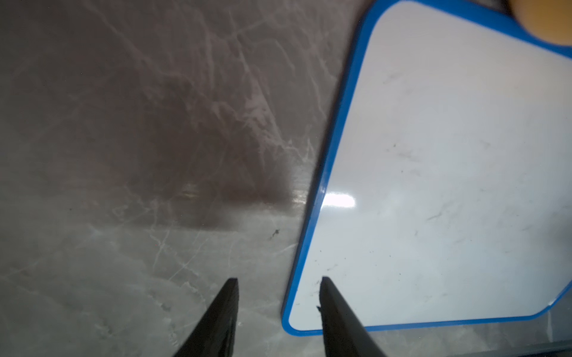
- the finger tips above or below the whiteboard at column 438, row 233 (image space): Below.
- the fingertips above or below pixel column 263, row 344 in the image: Above.
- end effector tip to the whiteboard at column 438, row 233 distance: 5.0 inches.
